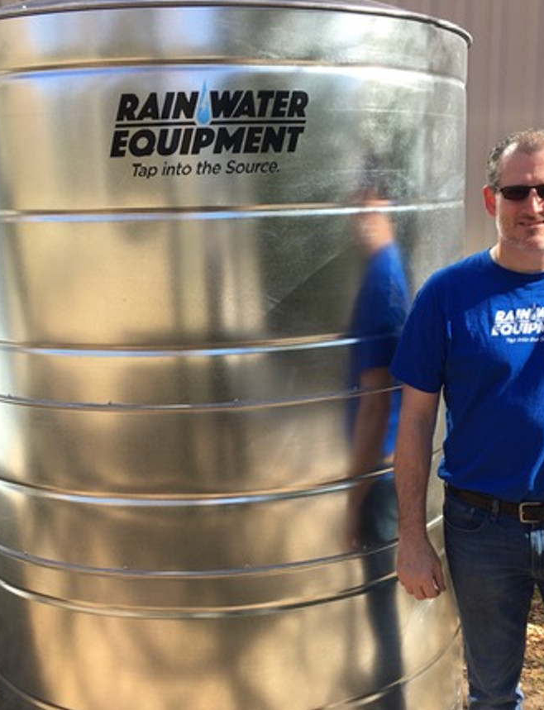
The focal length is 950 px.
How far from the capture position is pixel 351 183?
288 cm

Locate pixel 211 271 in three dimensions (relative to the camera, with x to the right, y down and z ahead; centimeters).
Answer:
(-17, -24, 276)

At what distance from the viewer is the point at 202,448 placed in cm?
283

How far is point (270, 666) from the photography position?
9.85 feet

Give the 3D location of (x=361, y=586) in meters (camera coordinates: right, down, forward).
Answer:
(0.30, 0.76, 3.09)

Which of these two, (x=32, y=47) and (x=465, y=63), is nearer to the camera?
(x=32, y=47)

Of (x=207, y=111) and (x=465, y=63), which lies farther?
(x=465, y=63)

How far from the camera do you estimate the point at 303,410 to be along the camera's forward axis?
2.90m

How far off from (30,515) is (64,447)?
0.32m

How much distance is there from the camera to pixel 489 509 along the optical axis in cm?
283

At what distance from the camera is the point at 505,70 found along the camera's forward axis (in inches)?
213

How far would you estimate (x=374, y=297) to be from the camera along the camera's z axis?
9.80ft

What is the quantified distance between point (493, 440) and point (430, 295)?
18.4 inches

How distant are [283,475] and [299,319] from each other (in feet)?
1.57

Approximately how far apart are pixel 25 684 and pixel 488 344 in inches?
78.7

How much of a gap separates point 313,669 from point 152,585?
0.61 metres

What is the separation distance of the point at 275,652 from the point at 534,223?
5.05 feet

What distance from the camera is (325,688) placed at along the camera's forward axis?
3089mm

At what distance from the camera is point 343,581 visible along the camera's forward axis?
3.05 metres

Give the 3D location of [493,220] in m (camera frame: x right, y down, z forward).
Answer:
(1.29, -0.79, 5.59)
